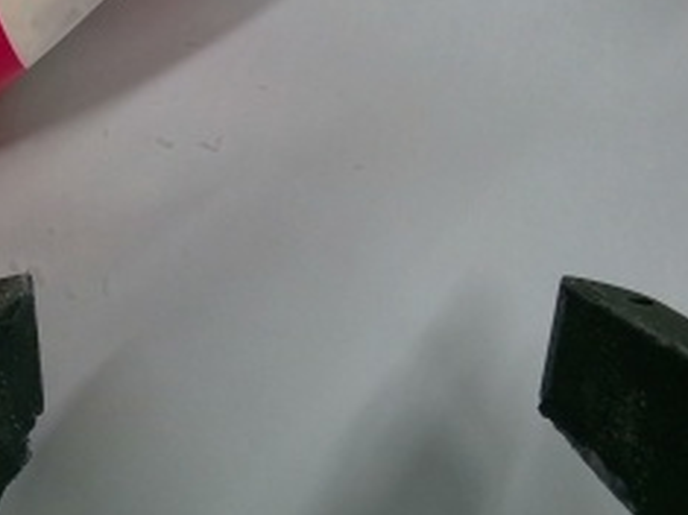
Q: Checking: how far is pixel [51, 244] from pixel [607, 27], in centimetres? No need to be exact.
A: It's about 17 cm.
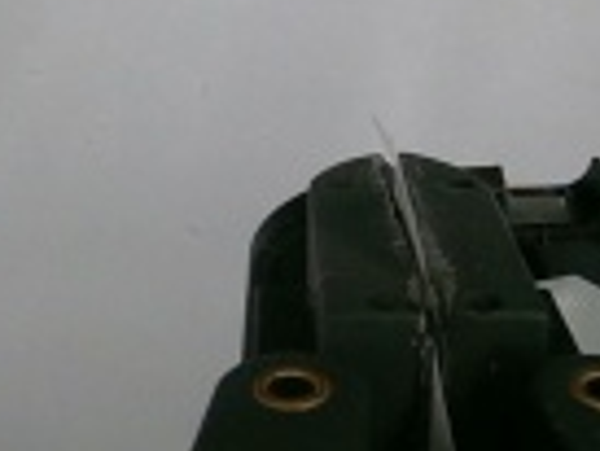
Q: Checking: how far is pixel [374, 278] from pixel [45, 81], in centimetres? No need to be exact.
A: It's about 22 cm.
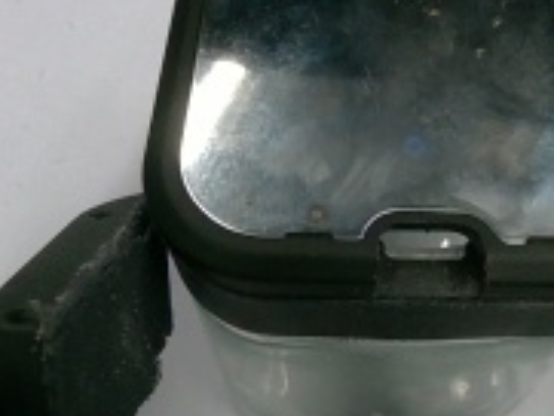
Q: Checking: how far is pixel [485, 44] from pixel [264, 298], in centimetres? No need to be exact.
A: It's about 4 cm.
